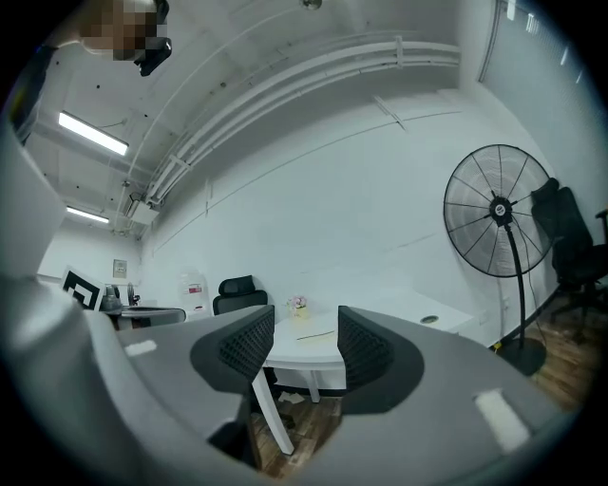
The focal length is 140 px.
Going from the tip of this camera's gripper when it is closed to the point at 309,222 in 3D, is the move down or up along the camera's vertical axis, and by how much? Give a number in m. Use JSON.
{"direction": "up", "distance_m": 0.186}

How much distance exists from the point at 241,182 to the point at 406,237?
173.5cm

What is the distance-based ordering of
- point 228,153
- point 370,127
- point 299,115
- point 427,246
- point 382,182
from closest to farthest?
point 427,246, point 382,182, point 370,127, point 299,115, point 228,153

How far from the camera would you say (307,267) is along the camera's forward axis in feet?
3.555

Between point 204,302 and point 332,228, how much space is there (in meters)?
1.693

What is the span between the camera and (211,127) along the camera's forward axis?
120.8 centimetres

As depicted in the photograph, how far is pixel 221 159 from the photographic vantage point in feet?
6.201

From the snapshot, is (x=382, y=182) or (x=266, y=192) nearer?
(x=382, y=182)

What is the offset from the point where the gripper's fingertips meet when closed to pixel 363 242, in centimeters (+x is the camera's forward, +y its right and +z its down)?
(85.8, 42.2, -2.9)

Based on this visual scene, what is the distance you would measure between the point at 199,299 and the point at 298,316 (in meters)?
1.323

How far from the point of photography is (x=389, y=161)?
3.234ft

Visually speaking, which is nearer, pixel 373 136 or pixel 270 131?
pixel 373 136

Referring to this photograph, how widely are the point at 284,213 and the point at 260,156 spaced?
89.1cm

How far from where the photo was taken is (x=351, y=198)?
3.456ft

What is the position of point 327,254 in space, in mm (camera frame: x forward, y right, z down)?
(1044, 170, 117)

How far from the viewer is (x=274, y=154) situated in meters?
1.465

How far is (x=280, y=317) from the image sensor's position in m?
1.087

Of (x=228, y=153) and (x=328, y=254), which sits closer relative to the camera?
(x=328, y=254)

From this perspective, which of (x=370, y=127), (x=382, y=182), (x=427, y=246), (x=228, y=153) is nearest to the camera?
(x=427, y=246)

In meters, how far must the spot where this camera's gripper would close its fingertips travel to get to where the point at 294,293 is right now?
1.051

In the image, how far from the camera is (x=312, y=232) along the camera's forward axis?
3.684ft

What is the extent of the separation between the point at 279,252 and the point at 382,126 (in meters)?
1.520

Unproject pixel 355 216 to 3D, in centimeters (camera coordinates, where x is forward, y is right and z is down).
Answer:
(101.7, 38.0, -16.4)

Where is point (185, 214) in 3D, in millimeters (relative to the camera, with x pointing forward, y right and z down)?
(2031, -2026, -412)

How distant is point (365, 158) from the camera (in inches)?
42.03

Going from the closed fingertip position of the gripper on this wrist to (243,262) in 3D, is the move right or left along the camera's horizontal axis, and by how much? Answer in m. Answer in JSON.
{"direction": "left", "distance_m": 0.584}

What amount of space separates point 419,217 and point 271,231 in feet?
3.891
